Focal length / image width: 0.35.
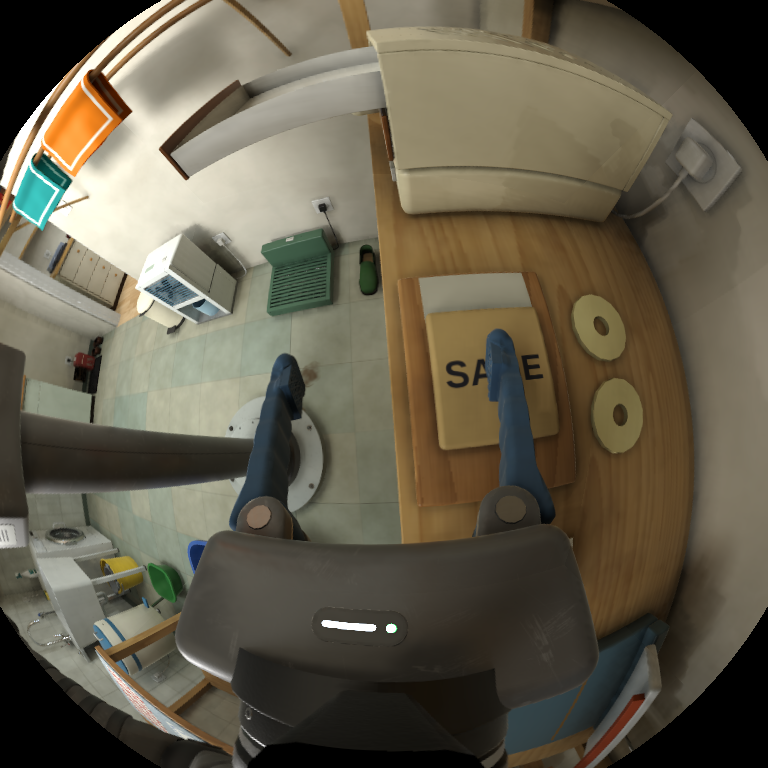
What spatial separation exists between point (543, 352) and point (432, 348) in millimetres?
93

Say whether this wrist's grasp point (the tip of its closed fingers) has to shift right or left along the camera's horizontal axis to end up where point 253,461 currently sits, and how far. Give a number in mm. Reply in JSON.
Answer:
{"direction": "left", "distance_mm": 58}

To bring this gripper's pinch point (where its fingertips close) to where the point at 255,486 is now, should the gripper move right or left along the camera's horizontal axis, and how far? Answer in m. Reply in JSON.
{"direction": "left", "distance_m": 0.052}

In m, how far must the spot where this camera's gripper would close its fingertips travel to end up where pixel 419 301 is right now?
0.08

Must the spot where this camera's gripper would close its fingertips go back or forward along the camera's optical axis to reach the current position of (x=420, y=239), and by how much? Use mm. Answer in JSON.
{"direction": "forward", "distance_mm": 77}

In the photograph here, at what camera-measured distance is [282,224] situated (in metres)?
1.09

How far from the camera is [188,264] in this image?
93.6 cm

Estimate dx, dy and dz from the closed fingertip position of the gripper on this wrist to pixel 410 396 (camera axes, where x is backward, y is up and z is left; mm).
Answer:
(-35, -26, -16)

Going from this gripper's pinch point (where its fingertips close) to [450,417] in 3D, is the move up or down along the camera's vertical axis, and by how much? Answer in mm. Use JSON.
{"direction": "down", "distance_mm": 40}

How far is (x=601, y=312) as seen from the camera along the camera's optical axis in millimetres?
204

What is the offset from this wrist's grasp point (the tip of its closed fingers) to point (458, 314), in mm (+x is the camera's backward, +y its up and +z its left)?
(-29, 40, -55)

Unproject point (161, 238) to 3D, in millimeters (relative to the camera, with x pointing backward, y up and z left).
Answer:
(-922, 775, 1186)

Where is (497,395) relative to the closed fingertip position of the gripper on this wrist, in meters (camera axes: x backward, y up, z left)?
(0.037, -0.022, -0.058)

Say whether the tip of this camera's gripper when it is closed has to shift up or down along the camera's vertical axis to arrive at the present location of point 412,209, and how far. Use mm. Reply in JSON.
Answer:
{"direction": "up", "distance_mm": 173}

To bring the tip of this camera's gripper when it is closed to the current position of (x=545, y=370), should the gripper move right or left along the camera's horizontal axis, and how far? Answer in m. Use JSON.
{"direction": "right", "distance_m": 0.124}

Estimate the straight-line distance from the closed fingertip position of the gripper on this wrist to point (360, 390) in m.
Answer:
0.95

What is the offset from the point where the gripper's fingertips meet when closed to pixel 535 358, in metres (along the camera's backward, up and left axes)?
(-0.013, 0.004, -0.116)

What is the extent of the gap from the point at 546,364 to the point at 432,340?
9.6 cm

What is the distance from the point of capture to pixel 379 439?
1069 mm

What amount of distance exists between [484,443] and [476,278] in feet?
0.47
